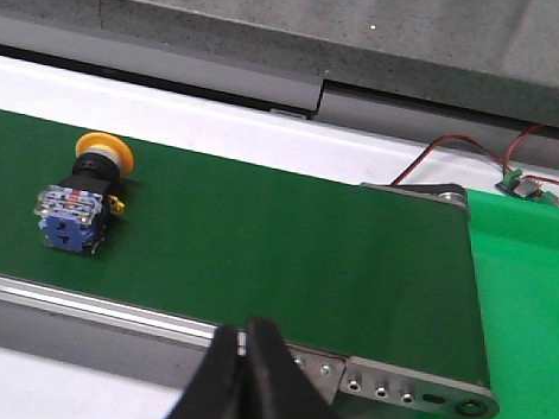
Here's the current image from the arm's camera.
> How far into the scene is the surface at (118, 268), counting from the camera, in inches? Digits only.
13.0
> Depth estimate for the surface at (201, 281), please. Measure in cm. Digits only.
33.2
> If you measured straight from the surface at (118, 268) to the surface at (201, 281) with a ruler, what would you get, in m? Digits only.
0.048
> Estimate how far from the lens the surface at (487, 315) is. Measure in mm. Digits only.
425
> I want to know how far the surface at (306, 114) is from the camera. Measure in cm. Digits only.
58.0
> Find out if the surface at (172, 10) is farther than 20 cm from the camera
yes
